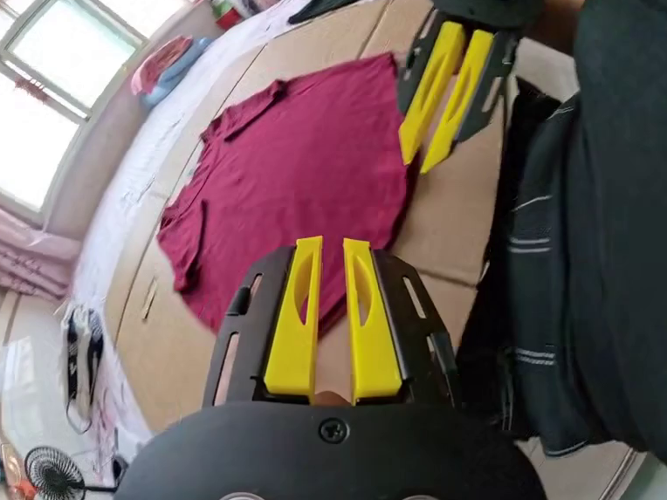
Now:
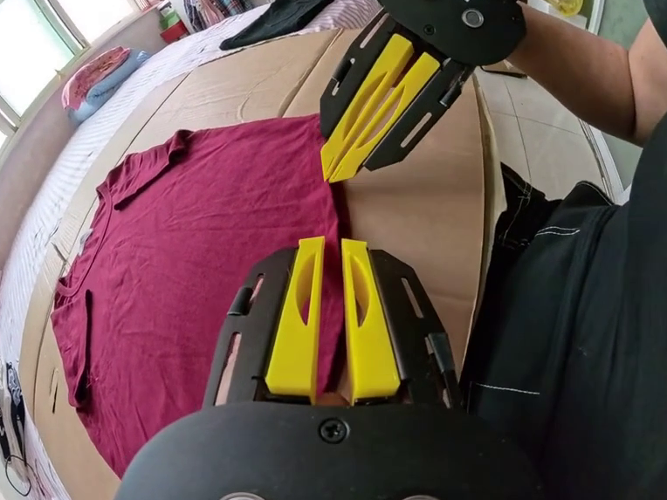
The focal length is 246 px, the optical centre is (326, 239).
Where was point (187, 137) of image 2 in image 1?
[283, 83]
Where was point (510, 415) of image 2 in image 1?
[544, 216]
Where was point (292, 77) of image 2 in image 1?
[361, 34]
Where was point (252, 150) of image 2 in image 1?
[342, 81]
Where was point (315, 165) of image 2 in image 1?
[389, 81]
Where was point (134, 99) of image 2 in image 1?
[210, 76]
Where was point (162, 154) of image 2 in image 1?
[264, 97]
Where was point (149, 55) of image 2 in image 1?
[211, 41]
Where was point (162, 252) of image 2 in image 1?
[278, 152]
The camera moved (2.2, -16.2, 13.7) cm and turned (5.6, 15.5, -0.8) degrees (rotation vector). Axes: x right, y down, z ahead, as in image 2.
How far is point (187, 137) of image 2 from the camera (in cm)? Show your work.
Match in image 1: (283, 83)
Lens distortion: too large to triangulate
Estimated depth ≈ 45.3 cm
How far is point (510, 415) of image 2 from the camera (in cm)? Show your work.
Match in image 1: (544, 216)
Lens distortion: too large to triangulate
Estimated depth ≈ 15.3 cm
